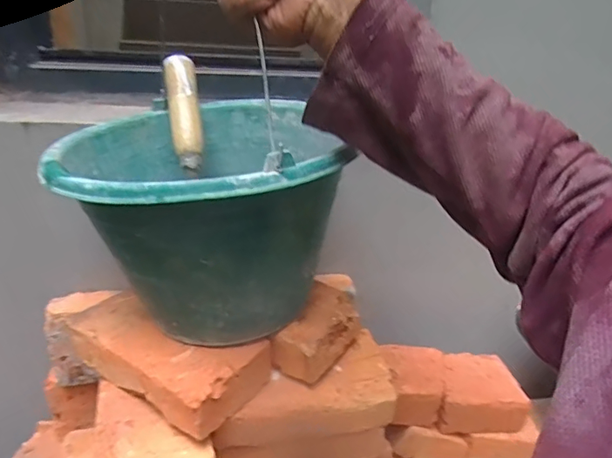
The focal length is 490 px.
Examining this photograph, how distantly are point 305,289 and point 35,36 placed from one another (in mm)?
466

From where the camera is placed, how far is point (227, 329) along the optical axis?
438mm

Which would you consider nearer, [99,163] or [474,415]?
[99,163]

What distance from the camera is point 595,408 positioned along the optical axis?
0.20m

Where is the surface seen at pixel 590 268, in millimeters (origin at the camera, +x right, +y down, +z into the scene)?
(147, 20, 255)

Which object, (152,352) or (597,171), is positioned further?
(152,352)

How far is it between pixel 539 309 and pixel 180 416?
299 mm

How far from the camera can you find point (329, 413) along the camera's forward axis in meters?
0.48

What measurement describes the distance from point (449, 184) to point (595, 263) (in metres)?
0.10

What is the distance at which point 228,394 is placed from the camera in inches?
17.07

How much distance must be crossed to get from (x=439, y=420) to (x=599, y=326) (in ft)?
1.48

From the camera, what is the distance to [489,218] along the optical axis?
1.054 feet

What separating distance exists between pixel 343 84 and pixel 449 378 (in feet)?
1.48

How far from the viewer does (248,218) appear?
1.218ft

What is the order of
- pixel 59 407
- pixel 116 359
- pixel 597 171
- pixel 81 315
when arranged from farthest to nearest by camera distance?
1. pixel 59 407
2. pixel 81 315
3. pixel 116 359
4. pixel 597 171

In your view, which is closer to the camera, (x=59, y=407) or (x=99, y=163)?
(x=99, y=163)

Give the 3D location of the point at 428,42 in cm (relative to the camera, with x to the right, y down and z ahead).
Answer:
(7.7, -11.8, 31.2)

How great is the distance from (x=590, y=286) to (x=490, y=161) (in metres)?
0.10

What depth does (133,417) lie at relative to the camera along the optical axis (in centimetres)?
44.5

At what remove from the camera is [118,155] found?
509mm

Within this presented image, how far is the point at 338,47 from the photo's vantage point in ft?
1.04

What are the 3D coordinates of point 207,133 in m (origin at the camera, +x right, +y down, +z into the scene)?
(-0.113, -0.109, 0.563)

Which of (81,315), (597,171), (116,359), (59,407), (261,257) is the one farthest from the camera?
(59,407)
